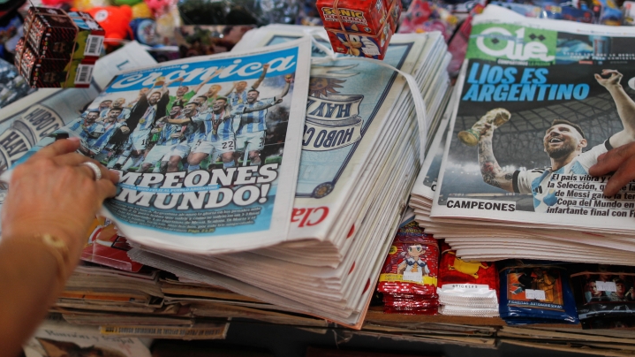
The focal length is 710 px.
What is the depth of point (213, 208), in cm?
75.5
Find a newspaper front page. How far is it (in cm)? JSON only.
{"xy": [556, 122], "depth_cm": 86.1}
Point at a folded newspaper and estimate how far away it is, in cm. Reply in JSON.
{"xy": [336, 179], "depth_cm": 74.1}
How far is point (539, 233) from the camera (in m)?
0.78
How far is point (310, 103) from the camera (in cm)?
85.1
